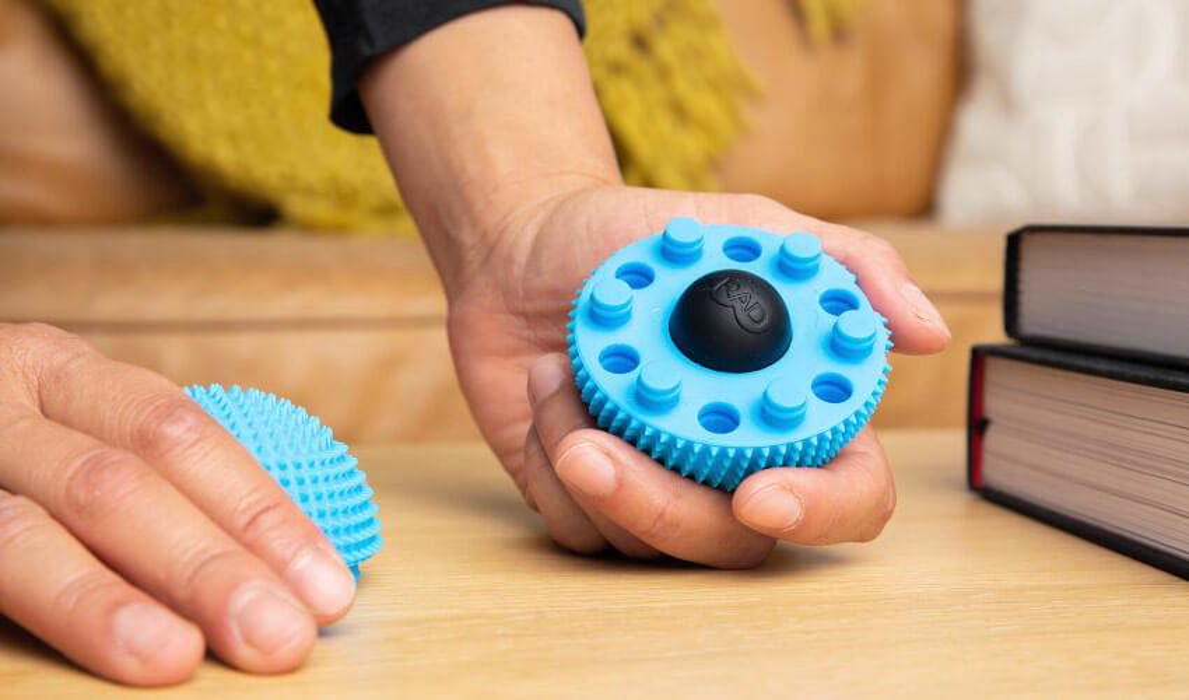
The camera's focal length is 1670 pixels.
I'm wondering how far the black inner ball at (730, 322) is from the blue massage ball at (728, 350). Use inches. Answer in a sentence.

The black inner ball at (730, 322) lies at a distance from the blue massage ball at (728, 350) of about 0.3 inches.

How wide is the black inner ball at (730, 322) where the fingers would close on it? Use inches. Answer in a sentence.

The breadth of the black inner ball at (730, 322) is about 1.1 inches.

What width must the gripper clear to close on the blue massage ball at (728, 350)? Use inches. Answer in a sentence.

The blue massage ball at (728, 350) measures 2.9 inches across.

Report the depth value at the black inner ball at (730, 322). Use inches. Answer in a sentence.

From where the picture was taken, the black inner ball at (730, 322) is about 14.8 inches away.

Estimate the camera's range to the blue massage ball at (728, 350). Use inches. Answer in a sentence.

From where the picture was taken, the blue massage ball at (728, 350) is about 14.9 inches away.

